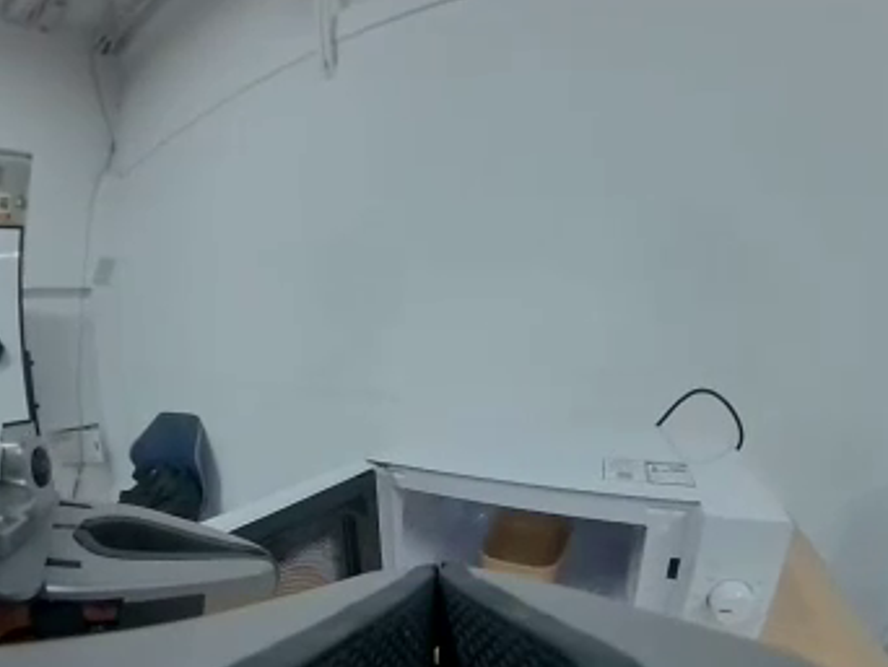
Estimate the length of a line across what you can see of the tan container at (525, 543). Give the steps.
Real span ≈ 10.7 cm
Opposite edges: (487, 537), (564, 551)
Apparent span = √((564 - 487)² + (551 - 537)²) = 78 px
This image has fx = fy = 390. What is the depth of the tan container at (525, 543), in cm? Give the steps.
Depth = focal length × real span / apparent span = 390 × 10.7 / 78 = 53.5 cm
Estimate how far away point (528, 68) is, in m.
0.816
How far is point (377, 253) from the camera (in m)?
1.027
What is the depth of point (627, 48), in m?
0.720
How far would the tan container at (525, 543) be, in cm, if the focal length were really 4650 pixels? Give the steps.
Depth = focal length × real span / apparent span = 4650 × 10.7 / 78 = 637.9 cm
